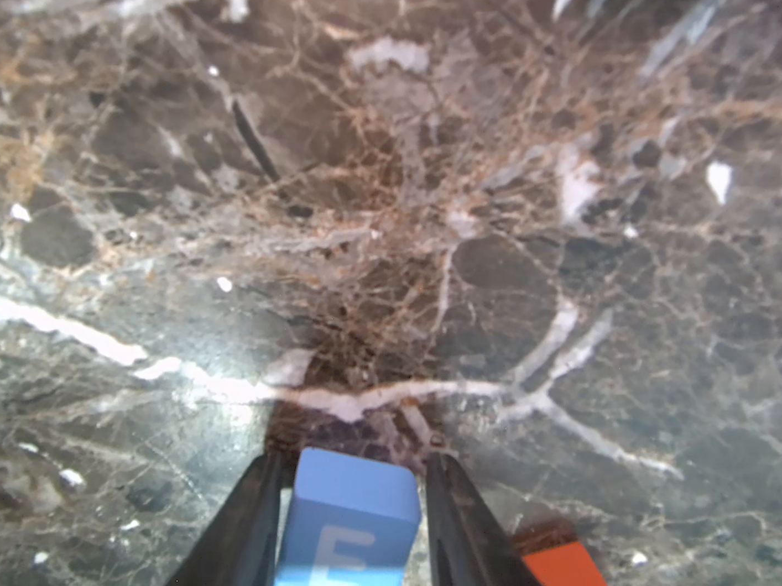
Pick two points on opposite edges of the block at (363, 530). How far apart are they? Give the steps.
Real size ≈ 2.8 cm
Opposite edges: (288, 515), (413, 541)
Size in the image = sqrt((413 - 288)^2 + (541 - 515)^2) = 128 px
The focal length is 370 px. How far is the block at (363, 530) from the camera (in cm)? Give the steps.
Depth = focal length * real size / size in the image = 370 * 2.8 / 128 = 8.1 cm
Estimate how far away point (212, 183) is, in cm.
8.1
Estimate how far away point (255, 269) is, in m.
0.085
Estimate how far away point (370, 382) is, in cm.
9.2
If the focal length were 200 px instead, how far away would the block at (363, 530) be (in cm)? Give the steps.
Depth = focal length * real size / size in the image = 200 * 2.8 / 128 = 4.4 cm
